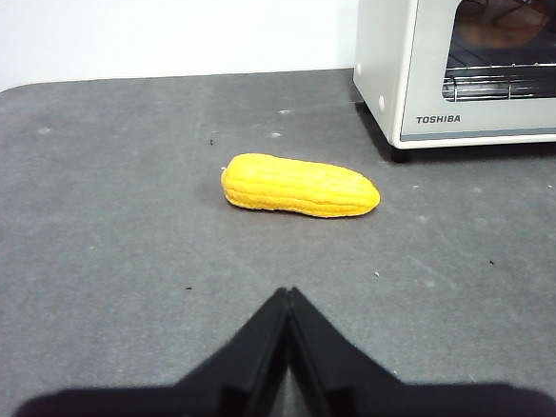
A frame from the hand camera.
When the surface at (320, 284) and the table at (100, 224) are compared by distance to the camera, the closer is the surface at (320, 284).
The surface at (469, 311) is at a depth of 0.271 m.
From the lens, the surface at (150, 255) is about 0.332 m away.
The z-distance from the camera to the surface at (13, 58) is 0.691 m.
